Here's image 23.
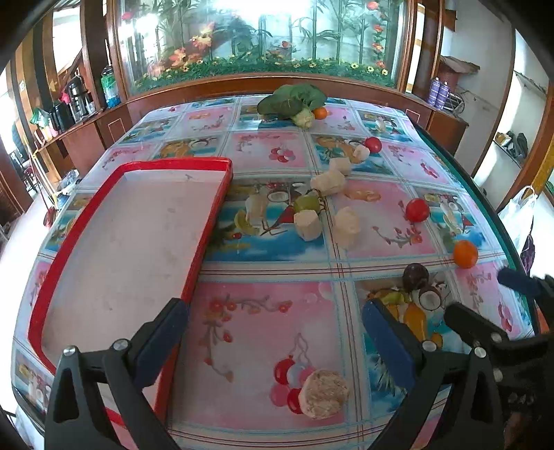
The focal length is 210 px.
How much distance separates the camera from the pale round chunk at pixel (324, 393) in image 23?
About 10.3 cm
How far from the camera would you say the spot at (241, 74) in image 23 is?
About 93.1 cm
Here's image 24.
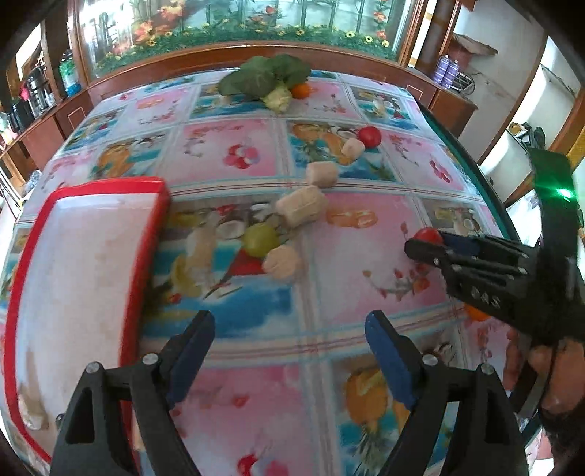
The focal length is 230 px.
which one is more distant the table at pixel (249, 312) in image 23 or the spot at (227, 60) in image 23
The spot at (227, 60) in image 23
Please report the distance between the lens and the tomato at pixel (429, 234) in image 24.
About 17.2 cm
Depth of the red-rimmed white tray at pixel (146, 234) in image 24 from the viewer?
About 13.8 cm
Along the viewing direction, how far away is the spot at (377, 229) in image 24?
About 19.8 cm
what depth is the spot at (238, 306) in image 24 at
About 15.4 cm
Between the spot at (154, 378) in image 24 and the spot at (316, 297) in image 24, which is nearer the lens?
The spot at (154, 378) in image 24
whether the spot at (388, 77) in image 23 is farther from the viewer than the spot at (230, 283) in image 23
Yes
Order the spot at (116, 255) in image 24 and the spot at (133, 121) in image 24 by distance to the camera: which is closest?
The spot at (116, 255) in image 24
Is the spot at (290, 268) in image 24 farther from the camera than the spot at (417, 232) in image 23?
No
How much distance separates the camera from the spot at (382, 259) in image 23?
About 19.5 cm
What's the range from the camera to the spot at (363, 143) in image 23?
About 34.9 cm
